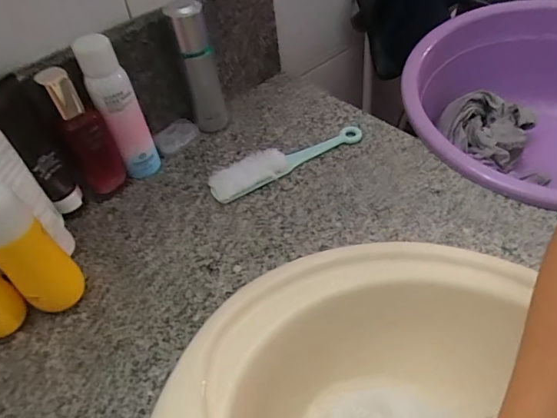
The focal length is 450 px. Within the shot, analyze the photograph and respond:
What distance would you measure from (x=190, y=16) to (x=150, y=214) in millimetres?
232

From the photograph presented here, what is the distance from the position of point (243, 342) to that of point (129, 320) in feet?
0.383

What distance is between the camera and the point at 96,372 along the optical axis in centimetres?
41.1

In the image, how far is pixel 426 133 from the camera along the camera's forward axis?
585mm

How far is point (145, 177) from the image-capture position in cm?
57.5

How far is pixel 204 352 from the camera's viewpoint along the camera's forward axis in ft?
1.324

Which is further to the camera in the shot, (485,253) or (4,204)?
(485,253)

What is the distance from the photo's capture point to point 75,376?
411 millimetres

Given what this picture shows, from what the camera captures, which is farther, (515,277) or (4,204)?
(515,277)

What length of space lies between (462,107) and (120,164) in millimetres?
526

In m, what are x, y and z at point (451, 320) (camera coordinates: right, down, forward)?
(0.176, 0.113, 0.442)

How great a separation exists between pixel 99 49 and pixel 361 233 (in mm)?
332

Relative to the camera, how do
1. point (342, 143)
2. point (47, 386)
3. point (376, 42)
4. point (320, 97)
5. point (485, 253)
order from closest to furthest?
1. point (47, 386)
2. point (485, 253)
3. point (342, 143)
4. point (320, 97)
5. point (376, 42)

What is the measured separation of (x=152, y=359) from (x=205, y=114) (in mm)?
355

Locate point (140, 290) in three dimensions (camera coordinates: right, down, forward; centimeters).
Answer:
(-13.9, 8.2, 46.4)

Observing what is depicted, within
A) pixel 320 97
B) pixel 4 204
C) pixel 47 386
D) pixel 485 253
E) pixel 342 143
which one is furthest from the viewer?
pixel 320 97

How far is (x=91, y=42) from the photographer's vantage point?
464 mm

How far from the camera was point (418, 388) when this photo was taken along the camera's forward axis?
45.8 cm

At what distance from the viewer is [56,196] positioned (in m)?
0.506

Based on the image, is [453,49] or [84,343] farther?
[453,49]

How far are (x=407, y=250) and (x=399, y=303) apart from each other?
0.053 metres

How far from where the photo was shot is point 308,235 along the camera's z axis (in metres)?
0.488

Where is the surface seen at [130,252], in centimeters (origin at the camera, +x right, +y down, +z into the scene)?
(-16.0, 4.7, 49.9)
